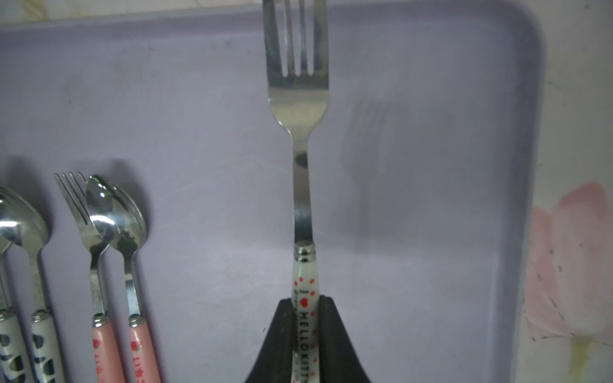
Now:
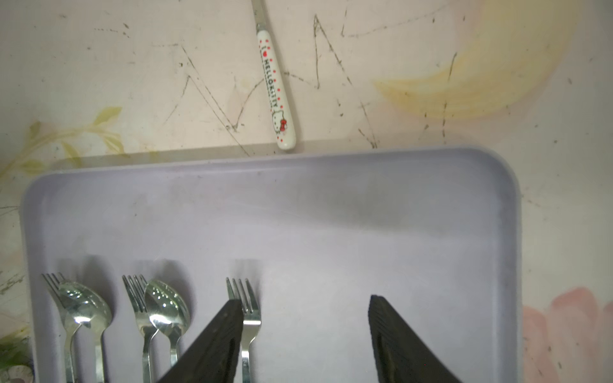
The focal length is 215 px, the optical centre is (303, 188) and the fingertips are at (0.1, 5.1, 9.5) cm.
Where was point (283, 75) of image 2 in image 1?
out of view
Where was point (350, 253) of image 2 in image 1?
[337, 146]
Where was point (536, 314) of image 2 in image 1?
[542, 214]
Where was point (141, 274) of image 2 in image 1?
[79, 171]
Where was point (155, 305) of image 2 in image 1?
[98, 206]
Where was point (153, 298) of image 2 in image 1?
[96, 198]
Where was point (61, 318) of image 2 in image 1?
out of view
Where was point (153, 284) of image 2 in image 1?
[93, 180]
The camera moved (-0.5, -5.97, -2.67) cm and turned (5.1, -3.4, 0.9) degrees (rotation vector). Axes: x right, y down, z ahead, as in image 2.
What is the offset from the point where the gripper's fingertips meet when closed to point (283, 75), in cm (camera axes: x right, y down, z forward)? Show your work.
Match in image 1: out of view, so can't triangulate
Depth ~ 16.9 cm
Right of the camera ~ -1.6 cm
Down from the camera ~ -8.3 cm
Offset = (right, down, depth) - fingertips = (-1.6, -8.3, 16.9) - (0.1, 5.1, 9.5) = (-1.7, -13.4, 7.4) cm
Between the fingers? no
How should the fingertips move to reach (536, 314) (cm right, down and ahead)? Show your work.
Match in image 1: (542, 214)
Lens distortion: small, but non-square pixels can throw off triangulation
Depth ~ 15.3 cm
Right of the camera ~ 16.7 cm
Down from the camera ~ 8.4 cm
Offset = (right, down, depth) - fingertips = (16.7, 8.4, 15.3) - (0.1, 5.1, 9.5) = (16.6, 3.3, 5.8) cm
Between the fingers? no
